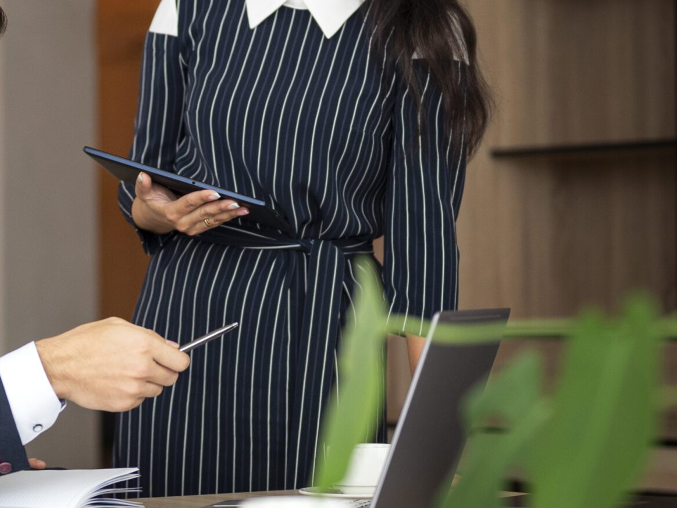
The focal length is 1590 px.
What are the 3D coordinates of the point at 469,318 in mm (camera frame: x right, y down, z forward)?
(106, 52, 1294)

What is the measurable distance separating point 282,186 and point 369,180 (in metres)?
0.12

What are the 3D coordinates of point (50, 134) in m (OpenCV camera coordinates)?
(-0.94, -0.39, 5.12)

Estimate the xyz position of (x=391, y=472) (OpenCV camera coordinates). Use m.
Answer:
(0.04, 0.17, 1.27)

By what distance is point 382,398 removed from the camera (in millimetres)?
2151

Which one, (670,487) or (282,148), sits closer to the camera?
(282,148)

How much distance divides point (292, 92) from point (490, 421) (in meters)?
1.49

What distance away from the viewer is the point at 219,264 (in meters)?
2.20

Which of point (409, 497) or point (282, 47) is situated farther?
point (282, 47)

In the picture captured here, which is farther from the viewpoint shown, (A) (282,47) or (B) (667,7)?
(B) (667,7)

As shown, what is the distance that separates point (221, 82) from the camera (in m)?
2.25

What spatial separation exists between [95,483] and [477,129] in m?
0.87

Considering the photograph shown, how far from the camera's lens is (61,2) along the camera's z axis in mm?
5116

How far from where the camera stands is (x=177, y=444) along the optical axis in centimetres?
218

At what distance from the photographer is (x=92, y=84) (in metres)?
5.25

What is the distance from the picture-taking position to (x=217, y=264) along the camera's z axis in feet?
7.22

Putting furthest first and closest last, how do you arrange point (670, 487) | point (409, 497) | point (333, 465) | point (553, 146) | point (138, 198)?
point (553, 146)
point (670, 487)
point (138, 198)
point (409, 497)
point (333, 465)

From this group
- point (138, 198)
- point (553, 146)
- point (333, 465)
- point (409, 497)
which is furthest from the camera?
point (553, 146)

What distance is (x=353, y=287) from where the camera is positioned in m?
2.17

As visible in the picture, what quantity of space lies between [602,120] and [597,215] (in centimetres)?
26

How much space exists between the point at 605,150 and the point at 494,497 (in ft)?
11.1

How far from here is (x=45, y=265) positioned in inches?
203

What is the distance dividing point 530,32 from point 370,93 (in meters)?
2.26
